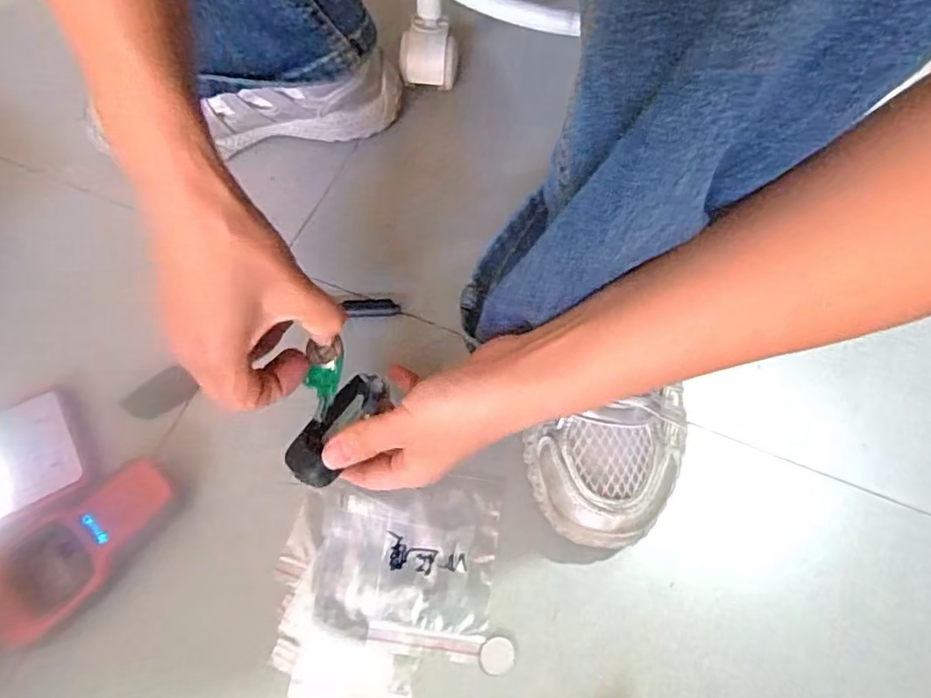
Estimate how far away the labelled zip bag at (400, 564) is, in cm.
35.7
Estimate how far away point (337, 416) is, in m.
0.318
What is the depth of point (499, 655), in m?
0.334
